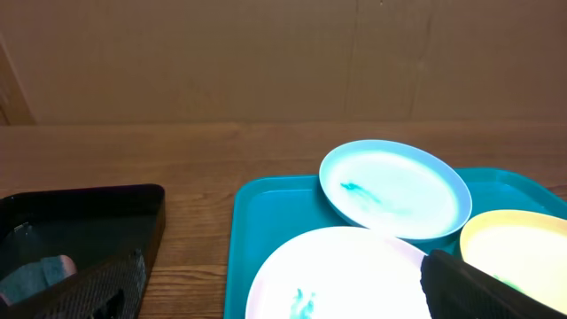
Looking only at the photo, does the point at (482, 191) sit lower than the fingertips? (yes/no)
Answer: no
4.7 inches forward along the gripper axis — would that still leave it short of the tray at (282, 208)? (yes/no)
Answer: yes
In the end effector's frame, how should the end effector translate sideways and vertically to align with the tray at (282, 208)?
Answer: left by 0.1 inches / down by 5.7 inches
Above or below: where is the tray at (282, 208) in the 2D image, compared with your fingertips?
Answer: above
